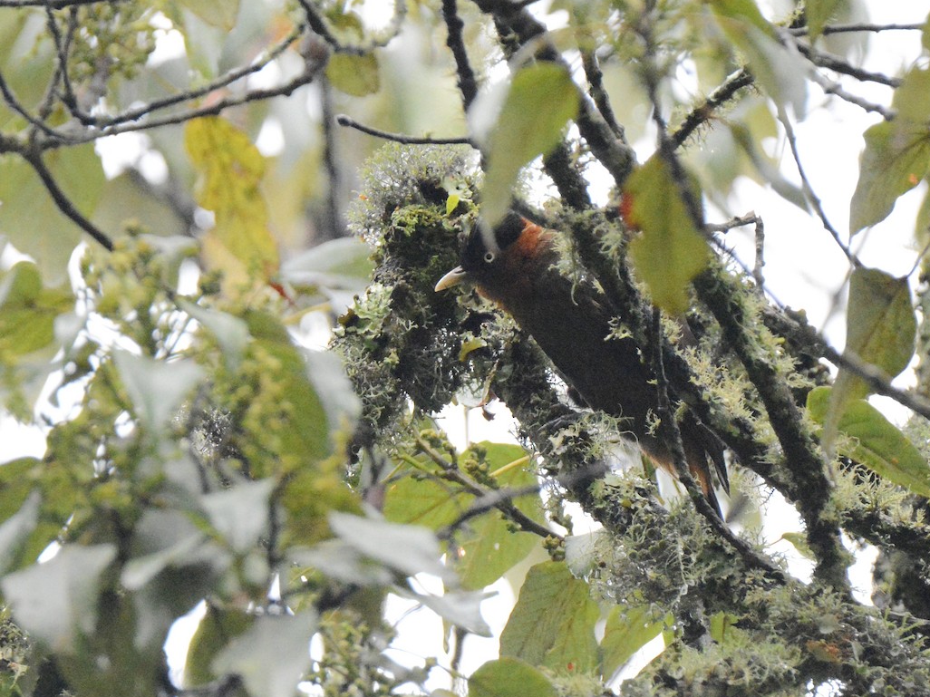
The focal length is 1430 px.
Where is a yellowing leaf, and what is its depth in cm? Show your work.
Position in the image: (233, 191)
Edge pixels: (205, 117), (266, 278)
Span in the image = √((266 − 205)² + (278 − 117)²) = 172 px
Real span ≈ 9.0 cm
Depth = focal length × real span / span in the image = 1430 × 9.0 / 172 = 74.8 cm
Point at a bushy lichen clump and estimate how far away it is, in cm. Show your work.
Position in the image: (407, 280)
Edge pixels: (392, 421), (422, 150)
Span in the image = √((422 − 392)² + (421 − 150)²) = 273 px
Real span ≈ 17.6 cm
Depth = focal length × real span / span in the image = 1430 × 17.6 / 273 = 92.2 cm
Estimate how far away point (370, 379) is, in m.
0.866
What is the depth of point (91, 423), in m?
0.505
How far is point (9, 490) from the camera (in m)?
0.522
